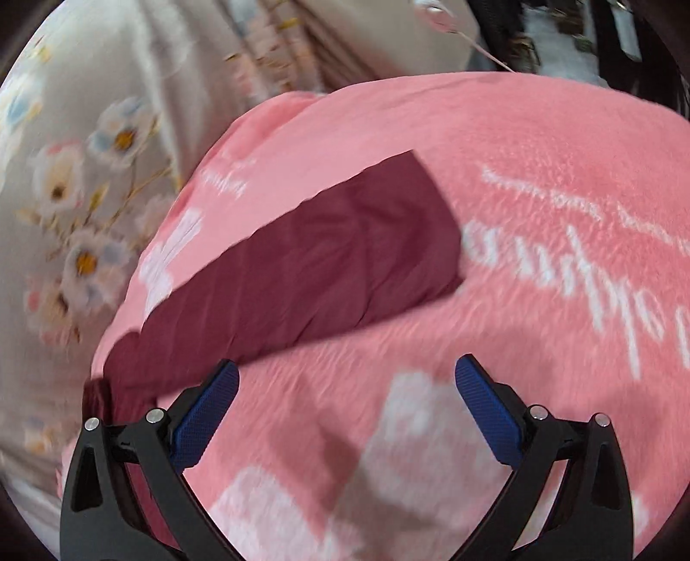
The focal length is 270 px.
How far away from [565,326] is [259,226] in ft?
0.920

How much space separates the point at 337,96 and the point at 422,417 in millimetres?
484

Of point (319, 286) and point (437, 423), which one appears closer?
point (437, 423)

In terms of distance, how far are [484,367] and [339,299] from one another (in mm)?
96

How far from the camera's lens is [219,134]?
51.6cm

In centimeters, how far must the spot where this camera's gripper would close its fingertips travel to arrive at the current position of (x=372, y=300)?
4.1

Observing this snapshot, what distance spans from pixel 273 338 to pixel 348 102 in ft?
1.179

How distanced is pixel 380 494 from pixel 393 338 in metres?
0.086

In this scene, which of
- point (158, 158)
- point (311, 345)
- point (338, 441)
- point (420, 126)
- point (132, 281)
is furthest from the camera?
point (132, 281)

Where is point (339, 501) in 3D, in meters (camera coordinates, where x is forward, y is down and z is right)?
(0.105, 0.118, -0.003)

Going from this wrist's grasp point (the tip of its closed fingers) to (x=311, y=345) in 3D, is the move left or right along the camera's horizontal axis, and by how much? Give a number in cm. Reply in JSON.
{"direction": "left", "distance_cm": 2.2}

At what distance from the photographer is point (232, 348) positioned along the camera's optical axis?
199 millimetres

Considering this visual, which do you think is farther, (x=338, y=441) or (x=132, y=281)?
(x=132, y=281)

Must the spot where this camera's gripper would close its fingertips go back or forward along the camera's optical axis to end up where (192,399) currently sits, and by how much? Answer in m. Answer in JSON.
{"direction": "back", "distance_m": 0.054}

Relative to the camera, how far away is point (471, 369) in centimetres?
9.3

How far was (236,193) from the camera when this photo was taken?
37.4 centimetres

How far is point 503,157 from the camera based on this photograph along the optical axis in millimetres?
157

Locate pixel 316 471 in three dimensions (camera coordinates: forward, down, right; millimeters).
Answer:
(119, 107, -16)

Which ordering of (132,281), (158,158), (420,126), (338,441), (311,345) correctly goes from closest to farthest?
(338,441), (311,345), (420,126), (158,158), (132,281)

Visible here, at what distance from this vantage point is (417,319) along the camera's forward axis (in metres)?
0.139

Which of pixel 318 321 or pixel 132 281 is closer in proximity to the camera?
pixel 318 321

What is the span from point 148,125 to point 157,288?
371mm

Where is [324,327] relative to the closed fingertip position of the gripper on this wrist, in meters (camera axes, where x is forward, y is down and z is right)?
(0.035, -0.007, -0.014)

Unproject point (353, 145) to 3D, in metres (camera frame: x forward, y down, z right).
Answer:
(0.262, -0.145, 0.010)

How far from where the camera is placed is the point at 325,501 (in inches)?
4.21

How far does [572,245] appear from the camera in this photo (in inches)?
4.14

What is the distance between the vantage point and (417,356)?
129mm
